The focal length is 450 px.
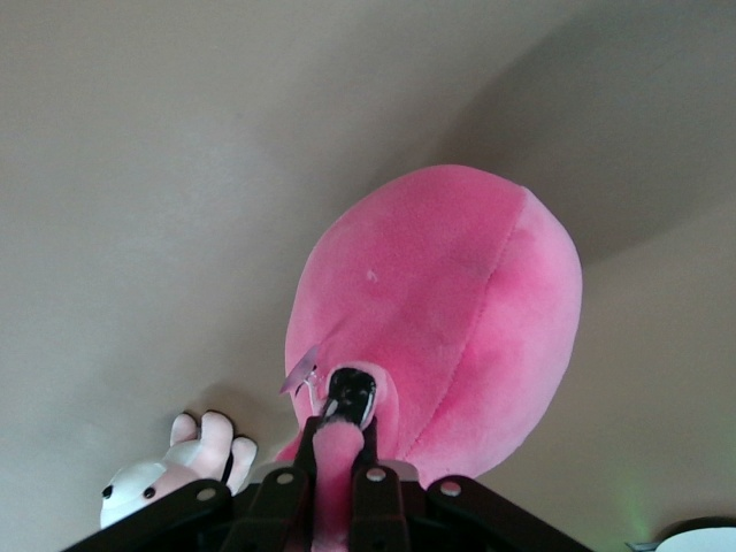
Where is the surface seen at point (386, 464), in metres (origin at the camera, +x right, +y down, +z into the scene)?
(0.005, 0.055, 0.131)

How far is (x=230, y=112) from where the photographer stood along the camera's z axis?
34.0 cm

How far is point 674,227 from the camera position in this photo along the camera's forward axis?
0.32m

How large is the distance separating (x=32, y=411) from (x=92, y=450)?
0.347ft

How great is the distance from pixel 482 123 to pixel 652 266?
176 mm

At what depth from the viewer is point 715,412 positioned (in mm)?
413

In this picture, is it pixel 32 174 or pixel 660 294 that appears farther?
pixel 32 174

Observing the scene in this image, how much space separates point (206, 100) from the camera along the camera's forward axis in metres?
0.34

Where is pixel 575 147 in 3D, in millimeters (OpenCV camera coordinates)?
(141, -90, 305)

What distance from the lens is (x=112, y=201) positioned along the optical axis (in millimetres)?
411

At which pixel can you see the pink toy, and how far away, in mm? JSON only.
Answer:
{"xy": [454, 305], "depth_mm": 171}

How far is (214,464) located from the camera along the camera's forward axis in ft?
1.75

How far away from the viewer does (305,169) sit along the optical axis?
0.35 metres

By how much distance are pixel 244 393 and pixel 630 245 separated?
43.8 centimetres

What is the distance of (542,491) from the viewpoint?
1.756ft

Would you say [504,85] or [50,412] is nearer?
[504,85]

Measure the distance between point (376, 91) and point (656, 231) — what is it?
229mm
